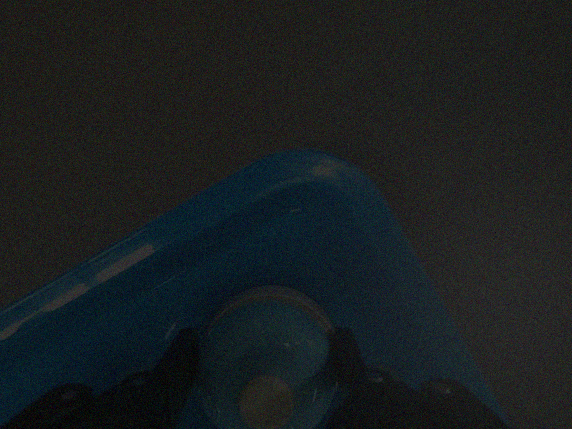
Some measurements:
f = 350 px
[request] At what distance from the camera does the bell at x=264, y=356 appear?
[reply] 12.5 cm
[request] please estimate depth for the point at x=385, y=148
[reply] 16.3 cm
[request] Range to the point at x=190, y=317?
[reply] 16.3 cm
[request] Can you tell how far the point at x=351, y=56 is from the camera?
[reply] 16.2 cm
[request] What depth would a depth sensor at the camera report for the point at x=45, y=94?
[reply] 16.7 cm
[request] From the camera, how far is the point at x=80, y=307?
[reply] 14.5 cm
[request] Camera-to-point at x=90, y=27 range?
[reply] 16.5 cm
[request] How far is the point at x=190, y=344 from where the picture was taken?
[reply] 14.3 cm
